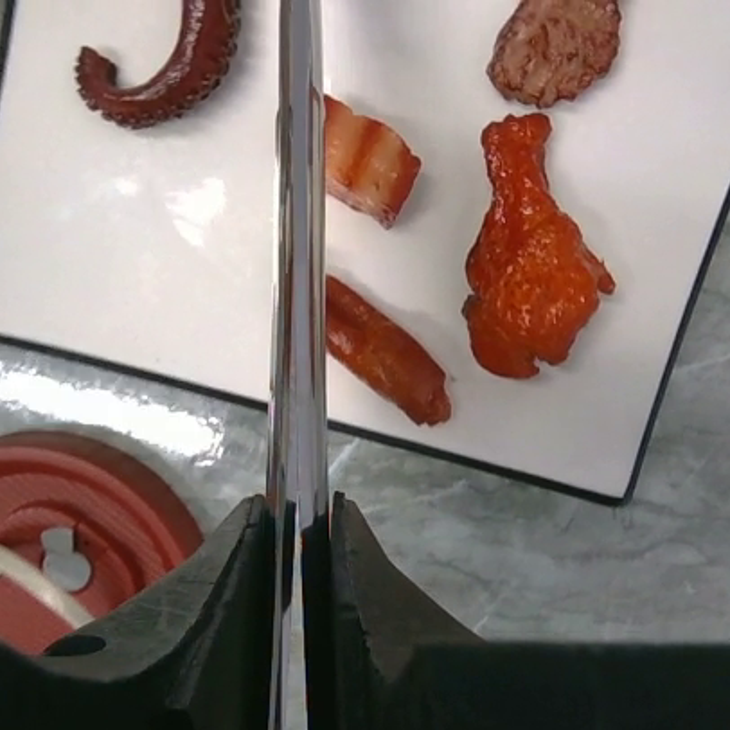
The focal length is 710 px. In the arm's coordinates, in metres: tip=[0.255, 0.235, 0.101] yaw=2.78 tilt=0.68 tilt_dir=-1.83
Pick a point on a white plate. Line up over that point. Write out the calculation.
White plate: pixel (114, 236)
Going straight down, the gripper lands at: (328, 437)
Offset right in the image: about -0.065 m
Offset up in the image: about 0.062 m
Image right, in the arm's axes = (cos(yaw), sin(yaw)) = (cos(2.78), sin(2.78)) = (-0.935, 0.354)
Image up, in the arm's axes = (-sin(yaw), cos(yaw)) = (-0.354, -0.935)
Move = offset right * image right + offset up * image up = -0.065 * (-0.935, 0.354) + 0.062 * (-0.354, -0.935) = (0.039, -0.081) m
Target = tip + move = (0.255, 0.235) + (0.039, -0.081) = (0.294, 0.154) m
Distance to move = sqrt(0.039^2 + (-0.081)^2) = 0.090 m
Lined up before moving (within 0.02 m)? 0.090 >= 0.02, so no
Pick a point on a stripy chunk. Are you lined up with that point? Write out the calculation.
Stripy chunk: pixel (367, 160)
Going straight down, the gripper lands at: (328, 437)
Offset right in the image: about 0.011 m
Offset up in the image: about 0.080 m
Image right, in the arm's axes = (cos(yaw), sin(yaw)) = (cos(2.78), sin(2.78)) = (-0.935, 0.354)
Image up, in the arm's axes = (-sin(yaw), cos(yaw)) = (-0.354, -0.935)
Move = offset right * image right + offset up * image up = 0.011 * (-0.935, 0.354) + 0.080 * (-0.354, -0.935) = (-0.039, -0.071) m
Target = tip + move = (0.255, 0.235) + (-0.039, -0.071) = (0.216, 0.164) m
Distance to move = sqrt((-0.039)^2 + (-0.071)^2) = 0.081 m
Lined up (within 0.02 m)? 0.081 >= 0.02, so no
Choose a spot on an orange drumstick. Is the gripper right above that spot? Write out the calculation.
Orange drumstick: pixel (529, 252)
Going straight down, the gripper lands at: (328, 437)
Offset right in the image: about 0.055 m
Offset up in the image: about 0.056 m
Image right, in the arm's axes = (cos(yaw), sin(yaw)) = (cos(2.78), sin(2.78)) = (-0.935, 0.354)
Image up, in the arm's axes = (-sin(yaw), cos(yaw)) = (-0.354, -0.935)
Move = offset right * image right + offset up * image up = 0.055 * (-0.935, 0.354) + 0.056 * (-0.354, -0.935) = (-0.071, -0.033) m
Target = tip + move = (0.255, 0.235) + (-0.071, -0.033) = (0.184, 0.202) m
Distance to move = sqrt((-0.071)^2 + (-0.033)^2) = 0.078 m
Lined up (within 0.02 m)? 0.078 >= 0.02, so no
